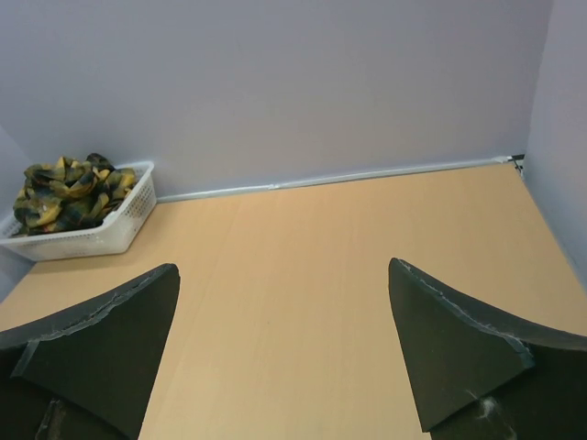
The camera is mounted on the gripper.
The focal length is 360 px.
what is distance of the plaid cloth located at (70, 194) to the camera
The depth is 76.7 cm.

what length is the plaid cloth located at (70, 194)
That's around 26.7 cm.

